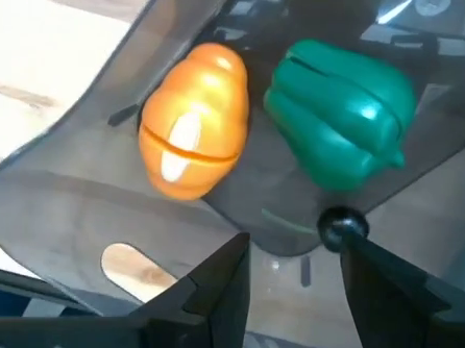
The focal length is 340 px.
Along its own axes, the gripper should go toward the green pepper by 1 centimetre right and 4 centimetres up.
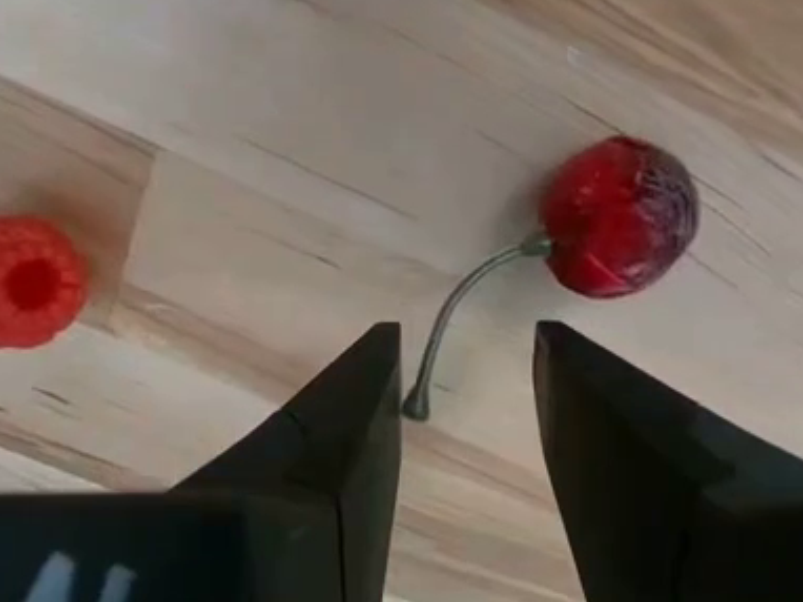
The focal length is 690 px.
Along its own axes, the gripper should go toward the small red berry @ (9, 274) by 8 centimetres left and 1 centimetre up.
